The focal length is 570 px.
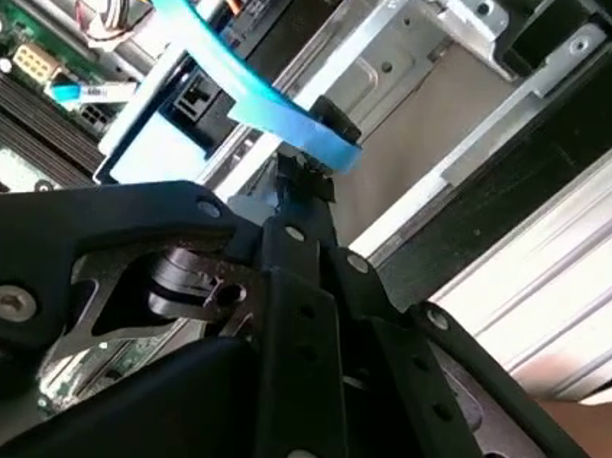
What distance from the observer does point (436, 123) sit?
0.241m

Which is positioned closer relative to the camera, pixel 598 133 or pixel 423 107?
pixel 598 133

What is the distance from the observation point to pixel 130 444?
0.064m

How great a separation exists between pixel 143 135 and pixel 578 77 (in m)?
0.121

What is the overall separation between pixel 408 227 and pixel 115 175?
93mm

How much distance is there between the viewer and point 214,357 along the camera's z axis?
0.084 meters

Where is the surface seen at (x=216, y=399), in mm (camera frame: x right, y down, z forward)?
(-12, 23, 77)

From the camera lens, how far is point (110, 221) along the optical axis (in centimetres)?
9.2

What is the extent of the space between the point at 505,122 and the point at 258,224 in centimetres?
7.6

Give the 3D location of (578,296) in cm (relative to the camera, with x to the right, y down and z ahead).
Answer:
(17.6, 4.4, 38.6)

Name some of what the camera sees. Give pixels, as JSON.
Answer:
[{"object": "light-blue ribbon cable", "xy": [230, 65]}]

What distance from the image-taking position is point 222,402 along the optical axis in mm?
77

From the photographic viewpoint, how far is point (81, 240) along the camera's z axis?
85 mm

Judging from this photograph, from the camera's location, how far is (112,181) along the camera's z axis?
187 millimetres

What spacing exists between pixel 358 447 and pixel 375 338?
0.071 ft

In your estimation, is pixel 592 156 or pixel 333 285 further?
pixel 592 156

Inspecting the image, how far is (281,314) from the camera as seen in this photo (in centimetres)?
8.9

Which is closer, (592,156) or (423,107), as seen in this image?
(592,156)
